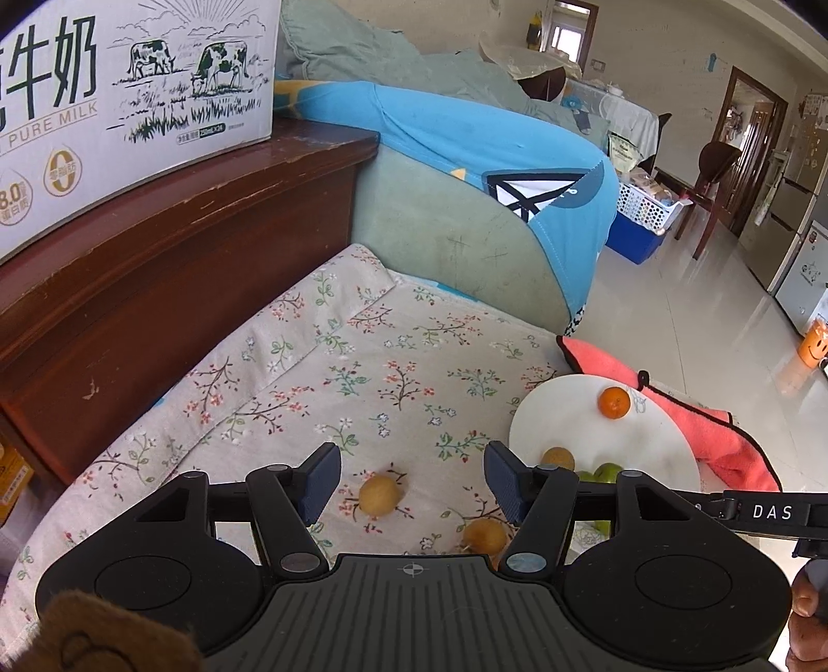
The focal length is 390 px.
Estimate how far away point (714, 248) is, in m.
2.328
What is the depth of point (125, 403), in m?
0.228
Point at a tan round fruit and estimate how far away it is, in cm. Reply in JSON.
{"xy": [380, 495], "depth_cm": 24.9}
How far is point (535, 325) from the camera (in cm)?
47.8
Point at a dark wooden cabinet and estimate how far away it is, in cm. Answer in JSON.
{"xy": [171, 247], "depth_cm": 22.4}
